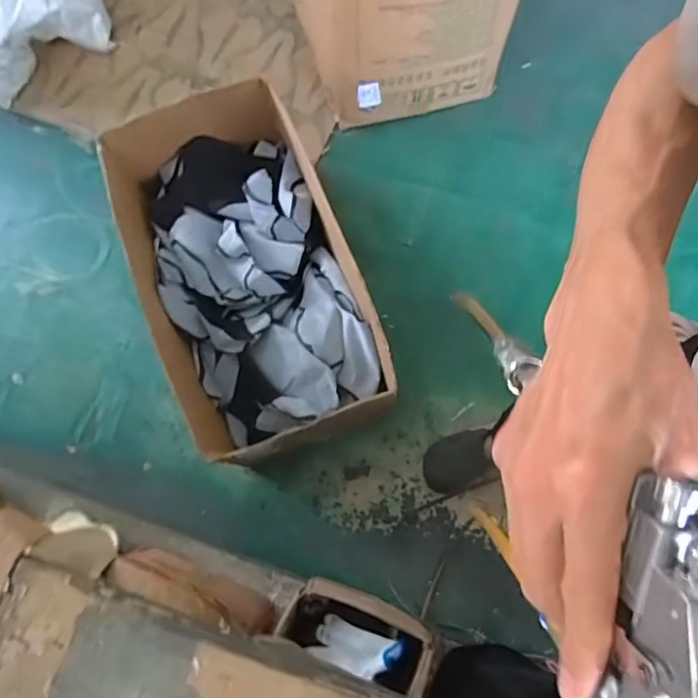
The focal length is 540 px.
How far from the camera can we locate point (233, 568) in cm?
118.0

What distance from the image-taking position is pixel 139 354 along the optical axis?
1.53 meters

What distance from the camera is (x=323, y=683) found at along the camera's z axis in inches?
23.47

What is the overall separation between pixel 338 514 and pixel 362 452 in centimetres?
16.7

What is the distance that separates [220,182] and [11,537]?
987 mm

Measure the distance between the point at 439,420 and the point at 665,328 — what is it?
118.5cm

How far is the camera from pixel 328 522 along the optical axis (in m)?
1.34

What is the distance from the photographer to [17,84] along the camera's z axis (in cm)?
182.6

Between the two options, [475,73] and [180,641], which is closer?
[180,641]

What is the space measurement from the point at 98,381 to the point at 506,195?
1.28 m

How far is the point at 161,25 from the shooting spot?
71.04 inches

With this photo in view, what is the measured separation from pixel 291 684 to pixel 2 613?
0.38 metres

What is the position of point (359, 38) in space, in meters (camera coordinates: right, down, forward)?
(0.028, -0.756, 1.379)

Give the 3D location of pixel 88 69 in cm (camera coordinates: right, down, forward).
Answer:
(-82.6, -88.4, 183.6)

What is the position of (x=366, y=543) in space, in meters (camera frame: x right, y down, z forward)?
(0.045, 0.487, 1.321)

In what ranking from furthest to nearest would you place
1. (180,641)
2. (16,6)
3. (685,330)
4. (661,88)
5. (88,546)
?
(16,6) > (88,546) > (180,641) > (685,330) > (661,88)

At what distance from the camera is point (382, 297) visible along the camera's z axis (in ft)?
4.93

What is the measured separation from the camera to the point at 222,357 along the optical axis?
4.500ft

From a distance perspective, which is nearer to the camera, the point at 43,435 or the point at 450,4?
the point at 450,4

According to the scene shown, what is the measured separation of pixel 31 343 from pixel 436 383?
3.732 ft

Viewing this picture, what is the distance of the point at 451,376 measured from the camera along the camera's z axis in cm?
142.5

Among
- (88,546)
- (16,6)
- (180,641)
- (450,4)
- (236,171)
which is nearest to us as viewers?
(180,641)

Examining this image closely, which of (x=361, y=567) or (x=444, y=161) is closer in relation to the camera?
(x=361, y=567)
